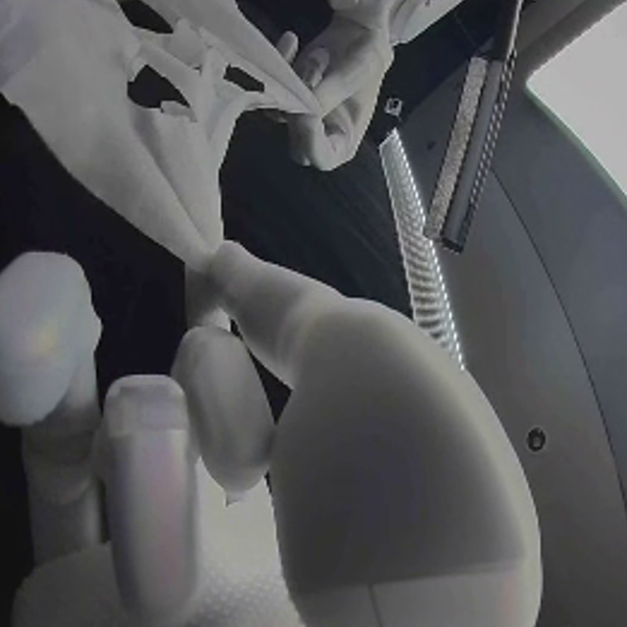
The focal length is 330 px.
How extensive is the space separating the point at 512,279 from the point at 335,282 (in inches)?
37.36

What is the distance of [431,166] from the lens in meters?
2.347

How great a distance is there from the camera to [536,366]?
4.222 feet

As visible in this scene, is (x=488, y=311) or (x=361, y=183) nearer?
(x=488, y=311)

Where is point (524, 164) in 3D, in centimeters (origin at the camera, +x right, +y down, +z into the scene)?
(126.1, -72.2, 165.8)

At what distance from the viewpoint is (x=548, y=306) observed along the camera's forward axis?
4.348 feet

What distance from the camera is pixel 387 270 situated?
1971mm

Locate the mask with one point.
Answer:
(130,73)

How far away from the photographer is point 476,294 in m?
1.705

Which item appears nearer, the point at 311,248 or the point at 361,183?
the point at 311,248

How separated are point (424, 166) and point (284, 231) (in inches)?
63.29

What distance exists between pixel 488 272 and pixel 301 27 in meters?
1.938

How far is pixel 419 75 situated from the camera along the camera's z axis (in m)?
2.471

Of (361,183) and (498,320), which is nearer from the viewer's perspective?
(498,320)

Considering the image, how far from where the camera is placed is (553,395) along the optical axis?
3.854 ft

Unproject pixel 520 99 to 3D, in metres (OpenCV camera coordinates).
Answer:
(1.397, -1.158, 1.795)

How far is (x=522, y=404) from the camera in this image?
4.226 ft

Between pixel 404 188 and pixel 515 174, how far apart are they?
89.5 cm
